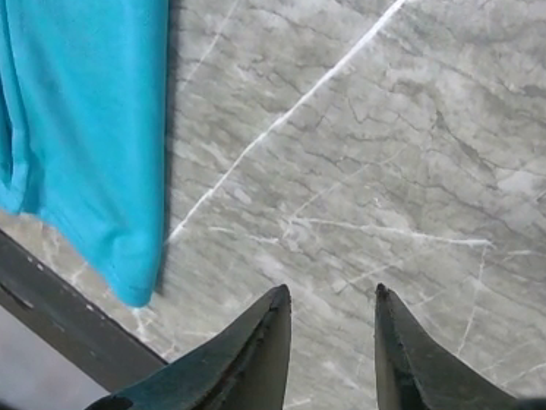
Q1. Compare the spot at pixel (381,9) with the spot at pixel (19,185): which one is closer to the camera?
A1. spot at pixel (381,9)

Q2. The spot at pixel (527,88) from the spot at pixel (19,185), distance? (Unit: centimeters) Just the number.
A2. 32

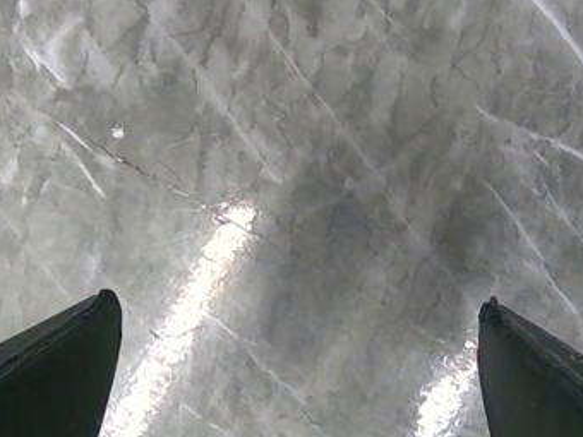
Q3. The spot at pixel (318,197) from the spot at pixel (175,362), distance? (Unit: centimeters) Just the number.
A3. 8

